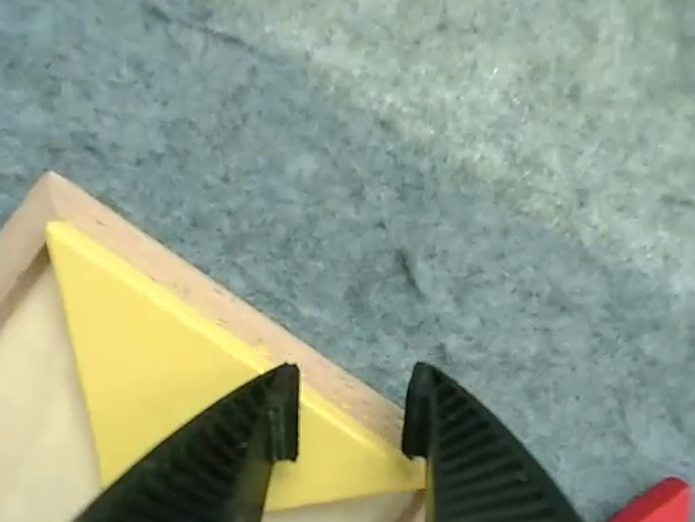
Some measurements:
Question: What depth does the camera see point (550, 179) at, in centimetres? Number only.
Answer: 14.5

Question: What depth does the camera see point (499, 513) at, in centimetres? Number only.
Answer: 8.5

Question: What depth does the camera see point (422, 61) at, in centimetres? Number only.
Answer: 14.6

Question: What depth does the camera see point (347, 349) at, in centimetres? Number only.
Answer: 14.0

